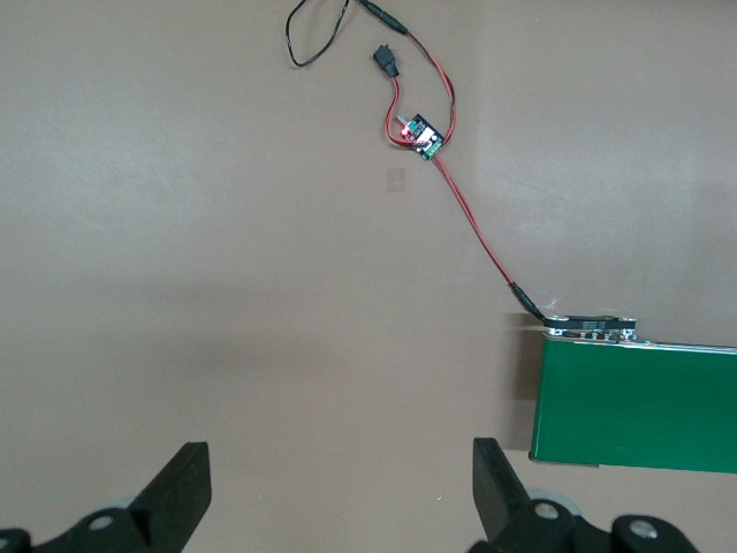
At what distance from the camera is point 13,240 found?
0.58 m

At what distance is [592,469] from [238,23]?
74.6 centimetres

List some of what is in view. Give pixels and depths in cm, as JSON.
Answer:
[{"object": "small circuit board", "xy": [422, 135], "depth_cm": 55.0}]

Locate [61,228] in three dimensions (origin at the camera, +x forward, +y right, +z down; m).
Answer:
(0.579, -0.407, -0.069)

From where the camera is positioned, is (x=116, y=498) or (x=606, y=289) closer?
(x=606, y=289)

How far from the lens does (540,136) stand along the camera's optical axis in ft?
1.83

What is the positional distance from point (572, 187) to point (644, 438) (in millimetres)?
317

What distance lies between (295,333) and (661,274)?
1.591 feet

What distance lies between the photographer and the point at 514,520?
0.348ft

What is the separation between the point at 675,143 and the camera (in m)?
0.56

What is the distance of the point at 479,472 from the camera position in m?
0.14

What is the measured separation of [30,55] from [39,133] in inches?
3.65

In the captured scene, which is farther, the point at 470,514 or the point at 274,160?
the point at 470,514

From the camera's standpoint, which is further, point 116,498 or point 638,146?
point 116,498

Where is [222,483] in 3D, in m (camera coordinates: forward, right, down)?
(0.618, -0.208, 0.281)

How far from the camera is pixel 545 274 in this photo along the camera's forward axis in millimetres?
578

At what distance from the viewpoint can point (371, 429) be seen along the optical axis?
60.8 centimetres

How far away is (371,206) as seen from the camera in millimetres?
571
